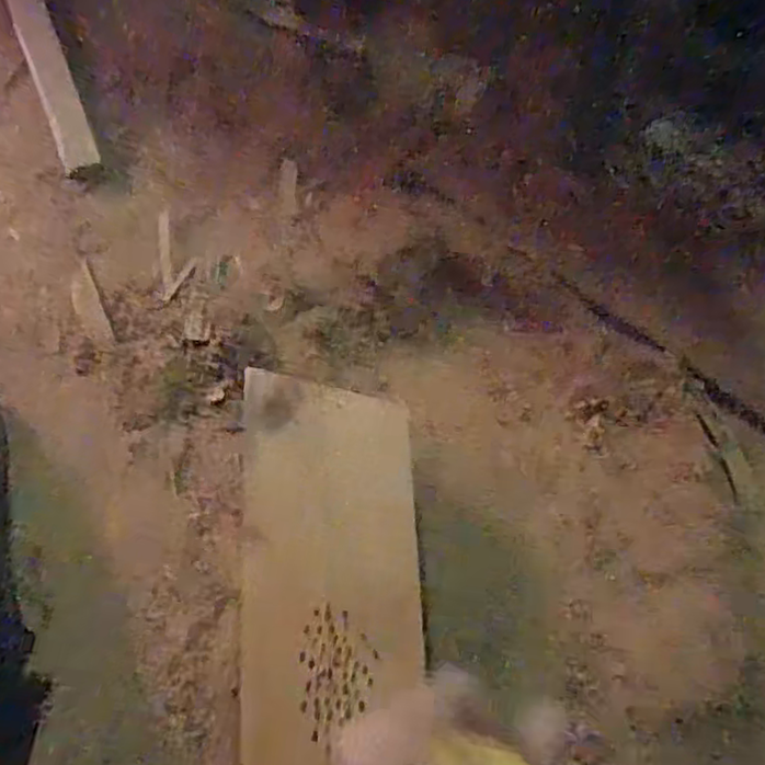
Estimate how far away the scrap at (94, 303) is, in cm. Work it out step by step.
Endpoints: (79, 260), (109, 346)
Physical size ~ 8.4 cm
Apparent size = sqrt((109 - 79)**2 + (346 - 260)**2) = 91 px
Focal length ~ 760 px
Depth = focal length * physical size / apparent size = 760 * 8.4 / 91 = 70.2 cm
